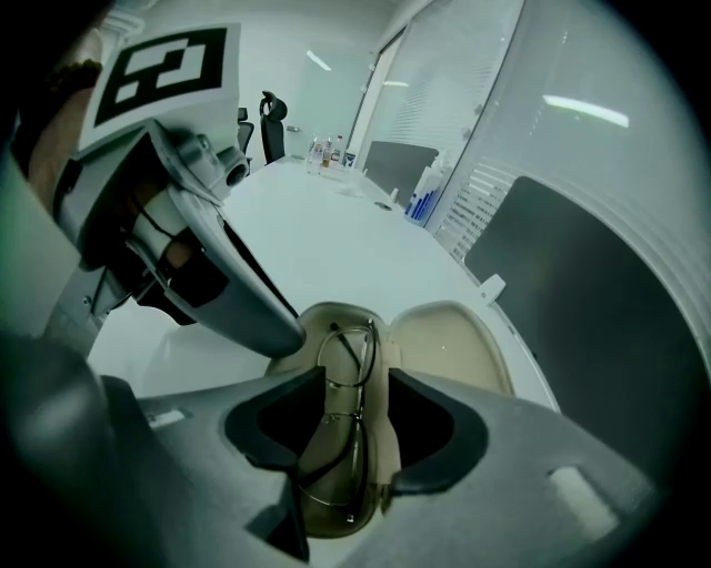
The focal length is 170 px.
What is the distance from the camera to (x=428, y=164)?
0.488 meters

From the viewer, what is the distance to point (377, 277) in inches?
9.82

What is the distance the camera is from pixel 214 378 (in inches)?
3.66

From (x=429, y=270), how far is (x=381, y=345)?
24.1 centimetres

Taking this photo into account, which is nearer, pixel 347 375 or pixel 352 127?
pixel 347 375

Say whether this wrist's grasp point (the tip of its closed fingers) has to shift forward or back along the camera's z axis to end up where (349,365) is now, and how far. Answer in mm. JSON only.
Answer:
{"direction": "forward", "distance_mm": 22}

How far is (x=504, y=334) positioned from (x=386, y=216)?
1.413 ft

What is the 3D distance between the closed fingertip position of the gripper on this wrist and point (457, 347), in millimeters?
83

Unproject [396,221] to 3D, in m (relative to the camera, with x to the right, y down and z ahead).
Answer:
(0.123, -0.191, 0.492)

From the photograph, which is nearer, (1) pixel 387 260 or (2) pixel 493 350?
(2) pixel 493 350

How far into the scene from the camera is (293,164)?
2.619 ft

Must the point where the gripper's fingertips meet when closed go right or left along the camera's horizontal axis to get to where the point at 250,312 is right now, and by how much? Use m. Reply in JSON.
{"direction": "left", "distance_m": 0.041}

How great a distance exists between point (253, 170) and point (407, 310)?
283.9 centimetres

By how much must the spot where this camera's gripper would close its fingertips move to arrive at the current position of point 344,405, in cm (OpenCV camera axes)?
(-0.1, 3.5, -0.2)

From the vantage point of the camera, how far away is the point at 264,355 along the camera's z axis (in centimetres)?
8.7

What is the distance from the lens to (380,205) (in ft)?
1.877

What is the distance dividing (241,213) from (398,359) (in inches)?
14.11

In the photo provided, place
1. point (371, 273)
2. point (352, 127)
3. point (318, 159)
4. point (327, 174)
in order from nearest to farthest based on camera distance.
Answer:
1. point (371, 273)
2. point (318, 159)
3. point (327, 174)
4. point (352, 127)

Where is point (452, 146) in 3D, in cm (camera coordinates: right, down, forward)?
(31.0, -43.8, 40.5)

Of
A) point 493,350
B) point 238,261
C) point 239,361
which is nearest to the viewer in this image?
point 238,261

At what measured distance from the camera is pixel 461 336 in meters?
0.111

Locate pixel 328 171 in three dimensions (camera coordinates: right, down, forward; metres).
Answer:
(-0.162, -0.654, 0.866)

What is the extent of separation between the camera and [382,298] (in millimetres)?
219

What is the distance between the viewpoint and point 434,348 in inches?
4.73

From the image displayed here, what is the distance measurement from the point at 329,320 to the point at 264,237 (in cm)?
18.6

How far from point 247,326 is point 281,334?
19 mm

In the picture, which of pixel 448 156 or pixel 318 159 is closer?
pixel 448 156
